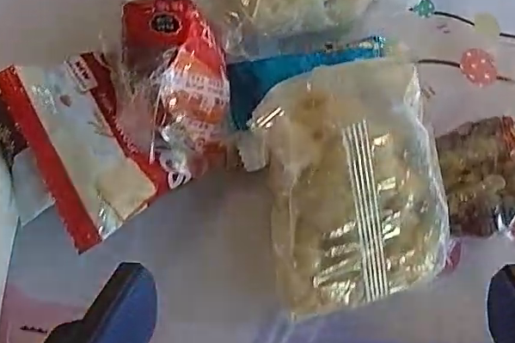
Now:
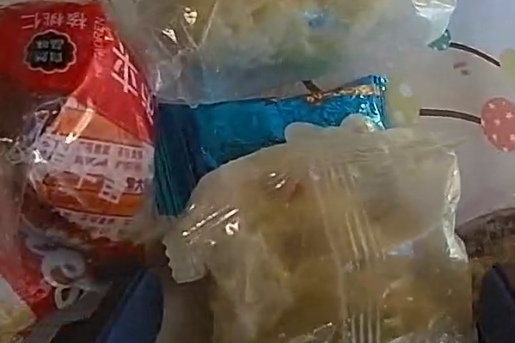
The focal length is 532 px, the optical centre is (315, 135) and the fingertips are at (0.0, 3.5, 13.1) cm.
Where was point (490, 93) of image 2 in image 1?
[467, 45]
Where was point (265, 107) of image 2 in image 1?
[299, 58]
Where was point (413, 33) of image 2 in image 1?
[398, 4]
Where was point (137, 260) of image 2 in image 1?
[220, 157]
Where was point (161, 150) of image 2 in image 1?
[232, 86]
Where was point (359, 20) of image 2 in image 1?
out of view
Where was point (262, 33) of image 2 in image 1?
[293, 11]
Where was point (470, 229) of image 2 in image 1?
[447, 133]
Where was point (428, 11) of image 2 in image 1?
out of view
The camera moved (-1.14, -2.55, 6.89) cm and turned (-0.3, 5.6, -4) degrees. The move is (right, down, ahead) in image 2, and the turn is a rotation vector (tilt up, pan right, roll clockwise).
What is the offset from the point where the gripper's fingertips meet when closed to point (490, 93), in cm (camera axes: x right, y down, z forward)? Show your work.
In image 1: (467, 45)
Lens distortion: small
Without the rotation = (467, 45) rotated by (0.3, -5.6, 4) degrees = (418, 53)
Parallax in x = 418 - 490 = -72 px
Pixels from centre = 418 - 315 = 103 px
Depth = (focal length * move right - pixels from centre * move ahead) / parallax = (532 * (-1.14) - 103 * 6.89) / (-72) = (-606.48 - 709.67) / (-72) = -1316.15 / (-72) = 18.3 cm
Right of the camera ≈ 6.3 cm
Down from the camera ≈ -1.5 cm
From the fingertips = (right, down, depth) - fingertips = (6.3, -1.5, 18.3) - (0.0, 3.5, 13.1) = (6.3, -5.0, 5.2) cm
Is that point where the fingertips would close? no
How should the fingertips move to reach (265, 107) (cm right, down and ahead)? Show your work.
In image 1: (299, 58)
Lens distortion: small
Without the rotation = (299, 58) rotated by (0.3, -5.6, 4) degrees = (252, 52)
Parallax in y = 52 - 107 = -55 px
Pixels from centre = 52 - 135 = -83 px
Depth = (focal length * move down - pixels from centre * move ahead) / parallax = (532 * (-2.55) - (-83) * 6.89) / (-55) = (-1356.6 - (-571.87)) / (-55) = -784.73 / (-55) = 14.3 cm
Right of the camera = (x - centre x) * depth / focal length = (265 - 315) * 14.3 / 532 = -1.3 cm
Down from the camera = (y - centre y) * depth / focal length = (107 - 135) * 14.3 / 532 = -0.8 cm
From the fingertips = (right, down, depth) - fingertips = (-1.3, -0.8, 14.3) - (0.0, 3.5, 13.1) = (-1.3, -4.3, 1.2) cm
Is that point where the fingertips would close? no
